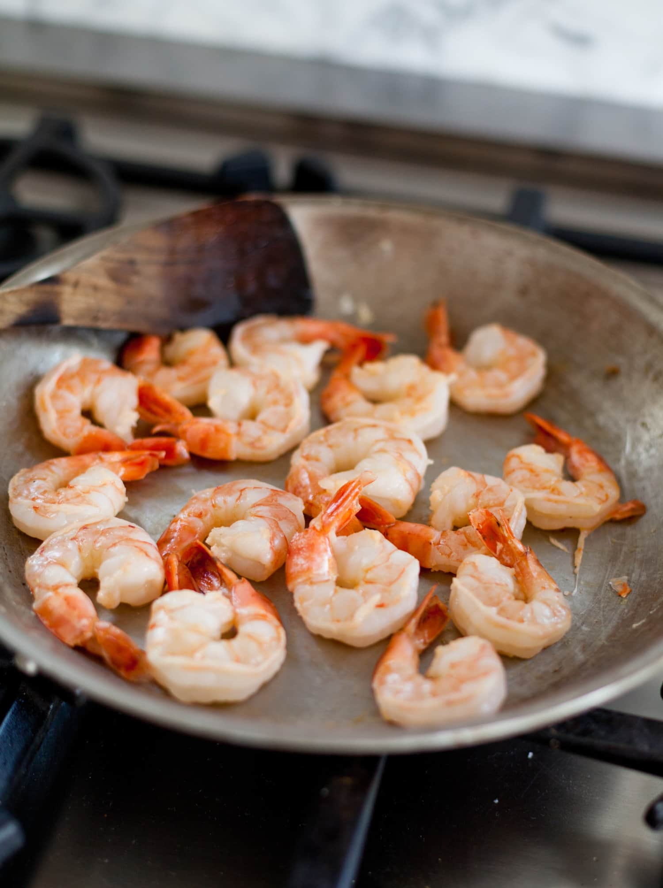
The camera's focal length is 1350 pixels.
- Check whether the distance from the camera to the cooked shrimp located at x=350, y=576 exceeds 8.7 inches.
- Yes
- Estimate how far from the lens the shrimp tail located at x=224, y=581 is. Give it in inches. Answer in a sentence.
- I'd estimate 21.1 inches.
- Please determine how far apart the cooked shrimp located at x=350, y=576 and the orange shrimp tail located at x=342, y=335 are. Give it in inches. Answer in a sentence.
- I get 7.0 inches.
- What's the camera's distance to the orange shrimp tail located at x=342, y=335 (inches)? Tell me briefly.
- Depth: 26.4 inches.
